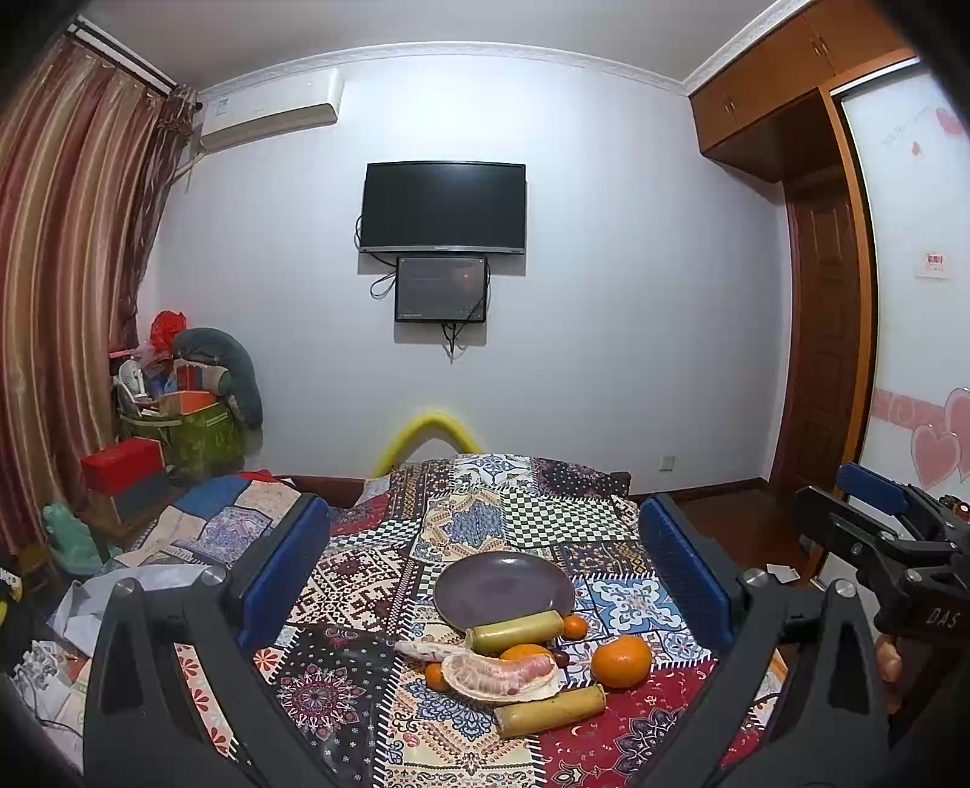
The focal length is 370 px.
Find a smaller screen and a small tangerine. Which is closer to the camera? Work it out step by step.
Smaller screen: pixel (442, 289), depth ≈ 154.0 cm
Small tangerine: pixel (575, 627), depth ≈ 38.2 cm
Depths: 38.2 < 154.0
Answer: small tangerine
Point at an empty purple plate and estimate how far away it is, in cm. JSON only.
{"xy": [503, 588], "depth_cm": 49.2}
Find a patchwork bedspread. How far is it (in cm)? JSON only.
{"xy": [485, 515], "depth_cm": 69.4}
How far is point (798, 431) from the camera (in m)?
1.63
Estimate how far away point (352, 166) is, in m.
1.47
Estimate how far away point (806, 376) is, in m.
1.58
